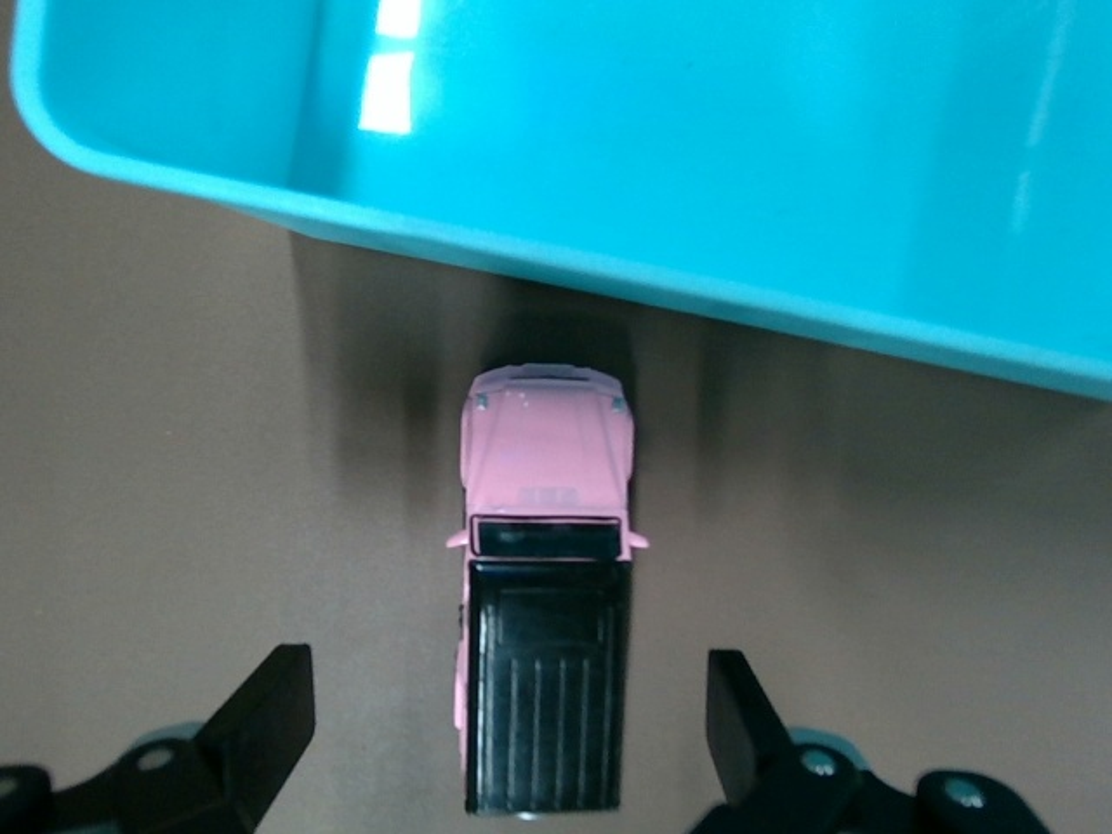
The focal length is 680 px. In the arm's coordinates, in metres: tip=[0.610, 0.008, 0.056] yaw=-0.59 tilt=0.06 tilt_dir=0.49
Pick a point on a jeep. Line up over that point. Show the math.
Jeep: at (542, 645)
Where the gripper would land: (517, 646)
Gap right in the image ≈ 0.007 m
Gap up in the image ≈ 0.000 m
Image right, in the arm's axes = (cos(yaw), sin(yaw)) = (cos(-0.59), sin(-0.59)) = (0.831, -0.556)
Image up, in the arm's axes = (-sin(yaw), cos(yaw)) = (0.556, 0.831)
Move = gap right * image right + gap up * image up = 0.007 * (0.831, -0.556) + 0.000 * (0.556, 0.831) = (0.006, -0.004) m
Goal = tip + move = (0.610, 0.008) + (0.006, -0.004) = (0.616, 0.004) m
Length of the move = sqrt(0.006^2 + (-0.004)^2) = 0.007 m
Lined up to begin with (within 0.02 m)? 0.007 < 0.02, so yes
